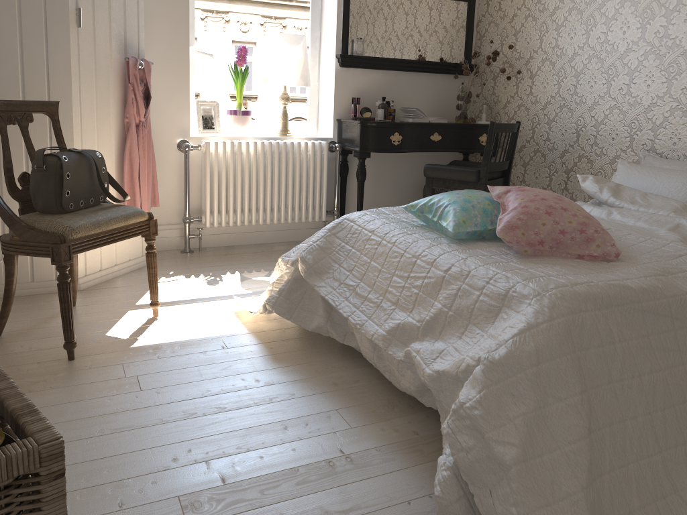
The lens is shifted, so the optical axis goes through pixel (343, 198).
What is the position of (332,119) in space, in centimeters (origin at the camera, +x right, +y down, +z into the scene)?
(-7, -53, 398)

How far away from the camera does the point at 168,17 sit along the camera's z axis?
342 cm

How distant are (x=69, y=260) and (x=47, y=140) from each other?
2.92ft

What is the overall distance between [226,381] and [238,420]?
0.25 metres

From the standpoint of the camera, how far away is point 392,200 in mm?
4267

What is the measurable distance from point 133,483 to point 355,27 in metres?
3.15

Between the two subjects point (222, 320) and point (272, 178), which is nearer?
point (222, 320)

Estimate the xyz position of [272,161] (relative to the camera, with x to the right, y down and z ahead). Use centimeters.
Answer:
(-44, -23, 372)

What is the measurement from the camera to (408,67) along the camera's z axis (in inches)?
162

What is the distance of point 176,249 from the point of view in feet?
11.9

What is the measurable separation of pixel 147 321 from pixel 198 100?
5.27 feet

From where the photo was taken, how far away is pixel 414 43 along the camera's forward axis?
414 centimetres

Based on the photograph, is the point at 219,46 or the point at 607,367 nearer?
the point at 607,367

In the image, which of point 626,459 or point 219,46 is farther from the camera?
point 219,46

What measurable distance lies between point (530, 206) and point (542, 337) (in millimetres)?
572

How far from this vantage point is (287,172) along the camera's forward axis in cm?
376

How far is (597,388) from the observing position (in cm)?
130

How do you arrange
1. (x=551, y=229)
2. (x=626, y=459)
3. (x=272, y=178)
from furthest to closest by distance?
(x=272, y=178) > (x=551, y=229) > (x=626, y=459)

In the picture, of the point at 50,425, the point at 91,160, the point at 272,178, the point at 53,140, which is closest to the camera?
the point at 50,425

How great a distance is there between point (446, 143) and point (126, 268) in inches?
84.0

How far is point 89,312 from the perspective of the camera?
2.53m

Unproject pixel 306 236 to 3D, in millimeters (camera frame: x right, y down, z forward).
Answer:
(-247, 260, 4007)

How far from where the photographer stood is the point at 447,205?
1.98m
